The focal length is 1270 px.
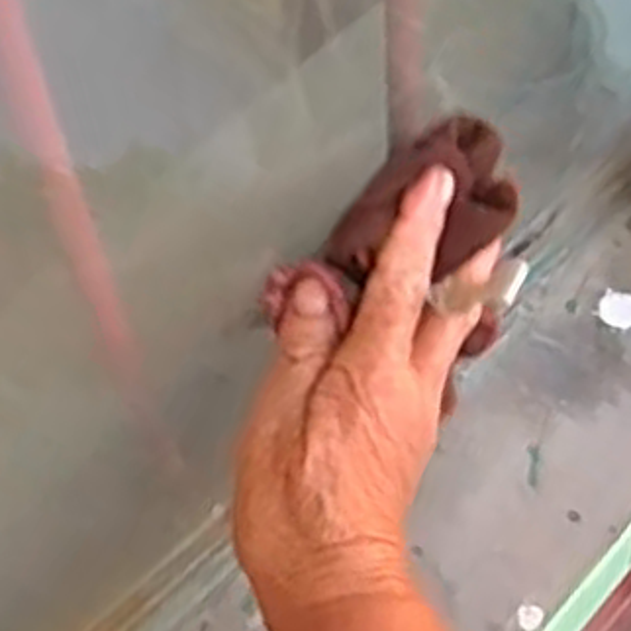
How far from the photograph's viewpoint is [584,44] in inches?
25.91

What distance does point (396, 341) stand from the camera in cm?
45.4

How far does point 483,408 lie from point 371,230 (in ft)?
0.574

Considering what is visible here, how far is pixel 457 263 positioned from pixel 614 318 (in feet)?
0.614

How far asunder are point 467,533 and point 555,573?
4.3 centimetres

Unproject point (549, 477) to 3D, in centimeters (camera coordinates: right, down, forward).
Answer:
(11.0, 7.6, 59.1)

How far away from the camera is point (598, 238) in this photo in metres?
0.657

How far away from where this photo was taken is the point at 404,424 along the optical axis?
0.455 metres

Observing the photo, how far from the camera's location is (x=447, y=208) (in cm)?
47.1

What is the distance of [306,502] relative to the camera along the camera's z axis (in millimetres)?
440

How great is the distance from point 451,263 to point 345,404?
7.1 centimetres

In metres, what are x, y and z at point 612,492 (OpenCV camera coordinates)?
(0.139, 0.083, 0.585)

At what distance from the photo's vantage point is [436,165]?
467 mm

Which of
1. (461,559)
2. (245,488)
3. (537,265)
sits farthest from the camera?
(537,265)

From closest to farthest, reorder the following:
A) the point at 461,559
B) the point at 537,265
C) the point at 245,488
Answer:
the point at 245,488 → the point at 461,559 → the point at 537,265

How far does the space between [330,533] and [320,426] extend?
37mm

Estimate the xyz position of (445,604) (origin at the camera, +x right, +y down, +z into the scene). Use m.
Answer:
(0.058, 0.128, 0.561)

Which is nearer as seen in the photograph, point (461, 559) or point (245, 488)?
point (245, 488)

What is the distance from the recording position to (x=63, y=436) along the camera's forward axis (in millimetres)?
582

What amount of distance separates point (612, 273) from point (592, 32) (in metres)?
0.123

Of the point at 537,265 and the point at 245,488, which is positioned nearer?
the point at 245,488

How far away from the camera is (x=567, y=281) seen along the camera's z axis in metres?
0.644
